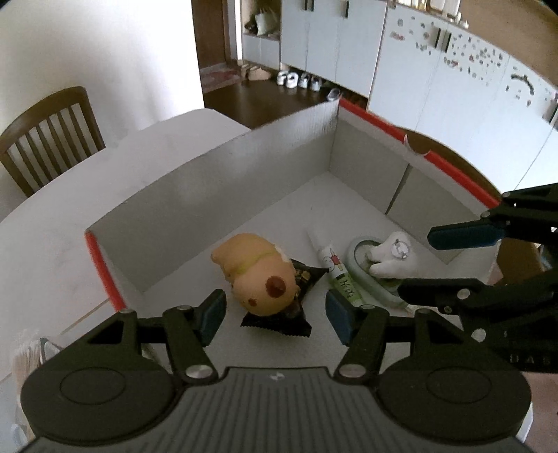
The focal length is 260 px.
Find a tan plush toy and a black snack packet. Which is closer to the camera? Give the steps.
Tan plush toy: at (258, 271), depth ≈ 16.4 cm
Black snack packet: at (289, 321), depth ≈ 18.7 cm
Comparison: 16.4 < 18.7
Closer: tan plush toy
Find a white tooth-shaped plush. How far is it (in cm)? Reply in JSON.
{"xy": [396, 255], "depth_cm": 21.4}
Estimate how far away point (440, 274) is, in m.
0.25
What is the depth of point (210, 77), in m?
2.25
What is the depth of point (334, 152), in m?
0.31
